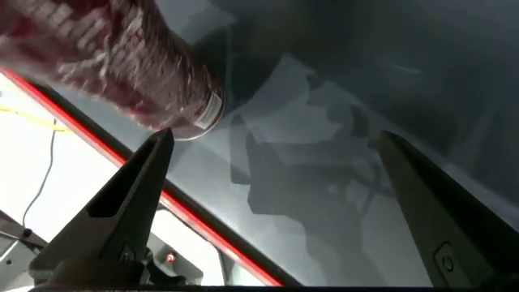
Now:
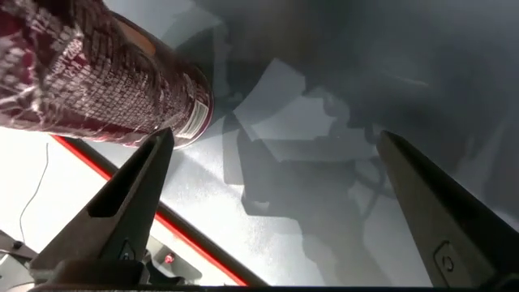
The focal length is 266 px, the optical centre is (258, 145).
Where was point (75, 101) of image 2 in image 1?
[121, 75]
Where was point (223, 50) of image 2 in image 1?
[236, 46]
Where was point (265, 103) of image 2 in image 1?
[275, 95]
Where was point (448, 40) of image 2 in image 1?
[447, 38]
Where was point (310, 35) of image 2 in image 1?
[318, 33]
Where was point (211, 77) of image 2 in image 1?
[224, 71]
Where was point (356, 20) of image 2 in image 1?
[361, 20]
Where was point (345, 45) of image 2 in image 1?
[350, 43]
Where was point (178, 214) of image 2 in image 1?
[191, 199]
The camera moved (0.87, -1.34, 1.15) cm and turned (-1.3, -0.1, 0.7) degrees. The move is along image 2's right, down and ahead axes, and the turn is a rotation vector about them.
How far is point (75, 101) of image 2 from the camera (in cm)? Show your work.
Match in image 1: (121, 75)
Lens distortion: small
With the camera's turn undone = (121, 75) rotated by (1.3, 0.1, -0.7) degrees = (120, 70)
Disparity in x = 120 − 75 = 45 px
Pixels from centre = 120 − 258 = -138 px
Depth = (focal length × move right − pixels from centre × move ahead) / disparity = (266 × 0.87 − (-138) × 1.15) / 45 = (231.42 − (-158.7)) / 45 = 390.12 / 45 = 8.7 cm
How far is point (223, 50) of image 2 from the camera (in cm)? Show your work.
Match in image 1: (236, 46)
Lens distortion: small
With the camera's turn undone = (236, 46) rotated by (1.3, 0.1, -0.7) degrees = (235, 39)
Disparity in x = 235 − 223 = 12 px
Pixels from centre = 235 − 258 = -23 px
Depth = (focal length × move right − pixels from centre × move ahead) / disparity = (266 × 0.87 − (-23) × 1.15) / 12 = (231.42 − (-26.45)) / 12 = 257.87 / 12 = 21.5 cm
